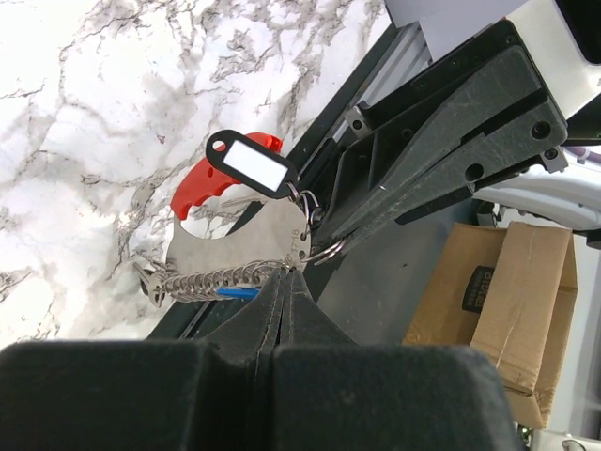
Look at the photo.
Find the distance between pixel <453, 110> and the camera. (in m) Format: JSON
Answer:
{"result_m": 0.165}
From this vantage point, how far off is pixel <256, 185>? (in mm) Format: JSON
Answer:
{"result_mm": 184}
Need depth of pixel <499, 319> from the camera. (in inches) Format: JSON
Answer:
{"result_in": 20.6}
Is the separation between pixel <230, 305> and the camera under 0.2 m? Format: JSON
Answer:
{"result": false}
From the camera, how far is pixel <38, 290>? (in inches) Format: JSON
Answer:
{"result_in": 10.4}
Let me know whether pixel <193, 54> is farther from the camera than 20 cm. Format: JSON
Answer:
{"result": true}
